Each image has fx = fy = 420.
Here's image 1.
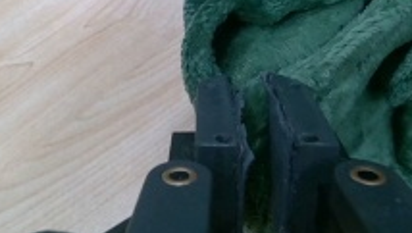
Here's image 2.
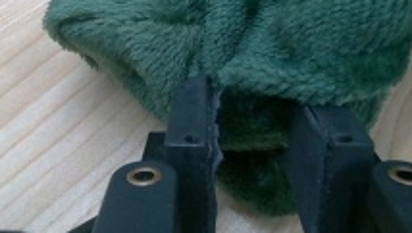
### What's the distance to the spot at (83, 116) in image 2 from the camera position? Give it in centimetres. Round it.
14 cm

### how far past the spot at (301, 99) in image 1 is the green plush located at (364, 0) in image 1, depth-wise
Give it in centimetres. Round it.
3 cm

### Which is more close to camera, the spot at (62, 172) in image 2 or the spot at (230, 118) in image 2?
The spot at (230, 118) in image 2

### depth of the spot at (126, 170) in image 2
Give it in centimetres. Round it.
7 cm

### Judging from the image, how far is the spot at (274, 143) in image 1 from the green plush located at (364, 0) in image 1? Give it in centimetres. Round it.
6 cm

